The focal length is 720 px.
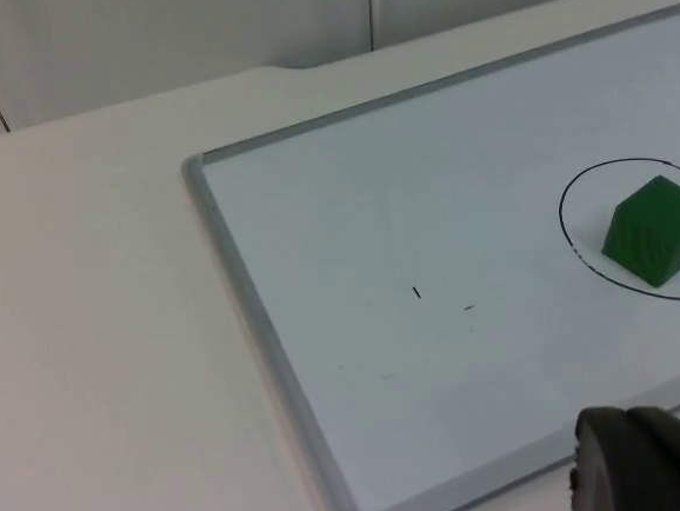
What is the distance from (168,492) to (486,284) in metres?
0.261

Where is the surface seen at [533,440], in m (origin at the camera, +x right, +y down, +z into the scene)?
(0.118, 0.113, 0.442)

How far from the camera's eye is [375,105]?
69.7 centimetres

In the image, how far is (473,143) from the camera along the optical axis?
647 mm

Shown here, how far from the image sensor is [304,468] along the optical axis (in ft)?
1.443

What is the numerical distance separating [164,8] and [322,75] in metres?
0.166

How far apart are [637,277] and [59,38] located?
1.772 feet

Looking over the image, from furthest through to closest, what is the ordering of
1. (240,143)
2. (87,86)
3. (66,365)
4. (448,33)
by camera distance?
(448,33) > (87,86) > (240,143) > (66,365)

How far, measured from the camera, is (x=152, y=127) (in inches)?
27.57

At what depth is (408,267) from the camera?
54.8 centimetres

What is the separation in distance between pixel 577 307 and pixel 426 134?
0.748ft

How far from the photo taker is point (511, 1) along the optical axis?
2.831 ft

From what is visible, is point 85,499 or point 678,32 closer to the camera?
point 85,499

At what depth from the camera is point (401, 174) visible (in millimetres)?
625

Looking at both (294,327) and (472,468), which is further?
(294,327)

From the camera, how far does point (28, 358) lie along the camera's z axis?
51.4 cm

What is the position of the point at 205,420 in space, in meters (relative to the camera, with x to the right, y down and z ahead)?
(-0.087, 0.107, 0.468)

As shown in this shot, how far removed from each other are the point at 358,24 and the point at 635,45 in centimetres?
28.9

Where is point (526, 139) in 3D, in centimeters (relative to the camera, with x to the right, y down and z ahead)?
(16.6, -10.3, 64.5)

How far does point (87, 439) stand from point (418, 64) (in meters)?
0.488

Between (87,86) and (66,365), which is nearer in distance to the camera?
(66,365)

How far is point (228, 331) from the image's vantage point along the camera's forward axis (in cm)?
51.8

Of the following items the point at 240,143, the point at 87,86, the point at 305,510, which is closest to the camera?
the point at 305,510
